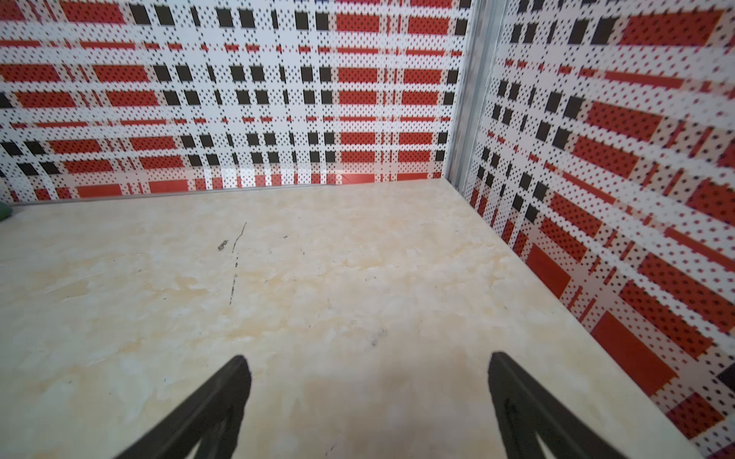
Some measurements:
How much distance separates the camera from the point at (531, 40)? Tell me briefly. The distance from the camera to the point at (531, 40) is 34.8 cm.
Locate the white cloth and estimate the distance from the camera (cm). I'd need a view that shows the white cloth, and this one doesn't.
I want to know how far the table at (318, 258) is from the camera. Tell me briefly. The range from the camera to the table at (318, 258) is 31.8 cm.
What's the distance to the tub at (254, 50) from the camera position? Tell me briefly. No tub in view, so I can't say.
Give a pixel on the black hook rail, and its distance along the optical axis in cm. I don't see the black hook rail anywhere in the frame.
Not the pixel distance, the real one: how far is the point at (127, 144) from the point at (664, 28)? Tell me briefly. The Euclidean distance from the point at (127, 144) to the point at (664, 28) measures 70.8 cm.
